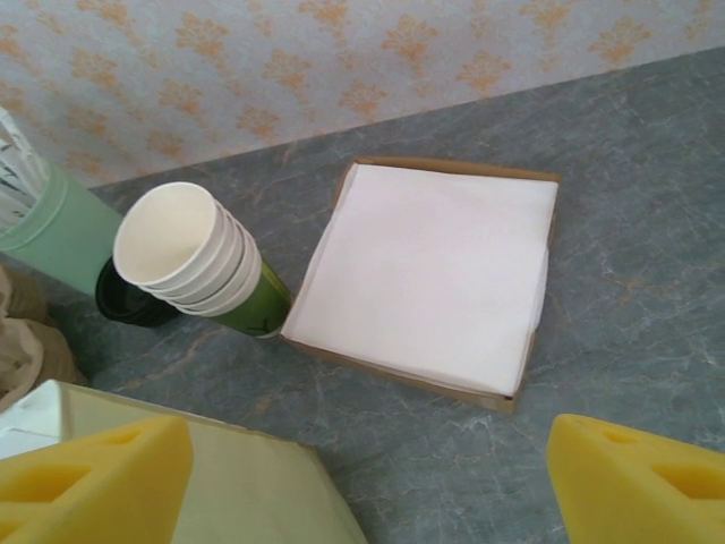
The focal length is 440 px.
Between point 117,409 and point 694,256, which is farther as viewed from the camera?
point 694,256

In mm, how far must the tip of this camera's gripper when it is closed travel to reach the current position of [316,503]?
262

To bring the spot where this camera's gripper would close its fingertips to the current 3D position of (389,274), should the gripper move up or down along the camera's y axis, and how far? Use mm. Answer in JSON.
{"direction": "up", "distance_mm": 29}

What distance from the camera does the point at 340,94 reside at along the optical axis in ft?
1.75

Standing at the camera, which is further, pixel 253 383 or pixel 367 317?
pixel 253 383

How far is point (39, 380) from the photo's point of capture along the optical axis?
428 mm

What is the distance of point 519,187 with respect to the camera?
41.0cm

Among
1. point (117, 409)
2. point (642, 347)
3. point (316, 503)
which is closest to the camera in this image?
point (117, 409)

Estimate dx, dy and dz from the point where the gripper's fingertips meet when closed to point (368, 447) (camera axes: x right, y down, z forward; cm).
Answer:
(0.1, 12.2, 29.5)

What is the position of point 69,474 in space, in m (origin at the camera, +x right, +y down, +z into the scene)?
(-0.048, 0.033, 0.070)

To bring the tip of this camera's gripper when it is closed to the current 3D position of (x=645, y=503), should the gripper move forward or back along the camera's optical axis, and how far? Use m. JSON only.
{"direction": "back", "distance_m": 0.031}

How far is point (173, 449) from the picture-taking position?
3.41 inches

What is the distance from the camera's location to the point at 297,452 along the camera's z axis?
0.35m

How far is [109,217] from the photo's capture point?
51.0 cm

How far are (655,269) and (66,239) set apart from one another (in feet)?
1.89

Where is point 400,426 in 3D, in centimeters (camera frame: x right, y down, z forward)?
(2.9, 13.9, 38.9)

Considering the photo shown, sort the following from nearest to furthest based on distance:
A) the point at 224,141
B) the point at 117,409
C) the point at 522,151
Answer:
the point at 117,409 < the point at 522,151 < the point at 224,141

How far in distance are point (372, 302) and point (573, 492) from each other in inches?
12.52

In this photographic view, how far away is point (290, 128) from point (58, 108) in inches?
11.52

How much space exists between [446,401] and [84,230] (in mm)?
417

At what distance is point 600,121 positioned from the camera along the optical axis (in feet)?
1.55

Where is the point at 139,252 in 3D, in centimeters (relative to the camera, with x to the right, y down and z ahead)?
(-17.7, -1.3, 34.4)

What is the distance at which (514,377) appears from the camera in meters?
0.34

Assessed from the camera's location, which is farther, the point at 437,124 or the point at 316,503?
the point at 437,124

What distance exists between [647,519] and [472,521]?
326mm

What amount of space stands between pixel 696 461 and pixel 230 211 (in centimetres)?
55.4

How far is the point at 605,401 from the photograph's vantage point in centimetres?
35.3
